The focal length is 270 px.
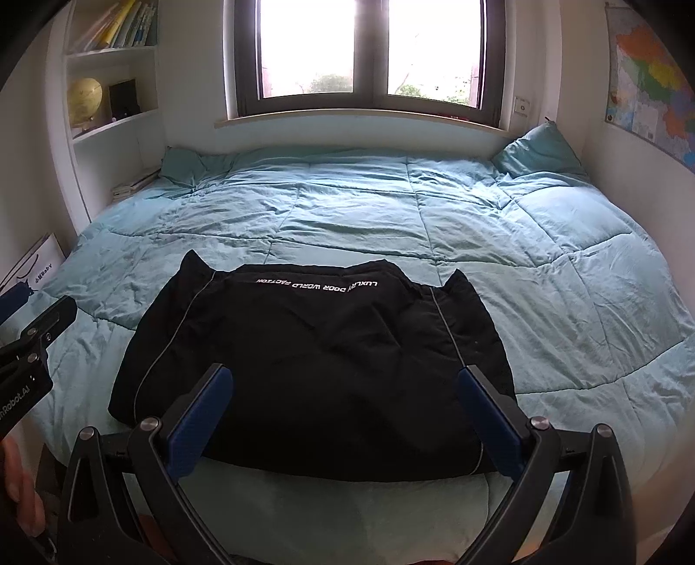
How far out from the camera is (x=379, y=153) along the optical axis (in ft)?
3.117

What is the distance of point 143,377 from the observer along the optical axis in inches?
8.57

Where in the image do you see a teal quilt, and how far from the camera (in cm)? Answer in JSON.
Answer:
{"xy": [391, 226], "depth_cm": 62.9}

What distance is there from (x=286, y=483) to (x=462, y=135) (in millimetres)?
1216

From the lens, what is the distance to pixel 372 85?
2.989 feet

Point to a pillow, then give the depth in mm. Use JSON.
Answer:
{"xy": [539, 148], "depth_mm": 746}

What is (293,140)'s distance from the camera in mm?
991

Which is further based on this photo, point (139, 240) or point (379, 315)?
point (139, 240)

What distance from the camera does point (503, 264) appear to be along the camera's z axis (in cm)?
53.2

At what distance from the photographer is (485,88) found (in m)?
0.836

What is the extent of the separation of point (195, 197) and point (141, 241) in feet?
1.014

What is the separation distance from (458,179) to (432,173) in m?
0.099

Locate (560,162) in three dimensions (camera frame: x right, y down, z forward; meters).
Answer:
(0.830, -0.495, 0.697)

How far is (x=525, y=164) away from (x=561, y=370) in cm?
91.3

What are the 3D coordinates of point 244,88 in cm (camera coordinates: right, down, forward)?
(-46.5, -93.1, 91.4)

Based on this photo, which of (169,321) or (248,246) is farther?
(248,246)

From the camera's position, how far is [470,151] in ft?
3.089

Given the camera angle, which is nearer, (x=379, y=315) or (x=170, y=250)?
(x=379, y=315)

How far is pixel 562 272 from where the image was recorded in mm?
477
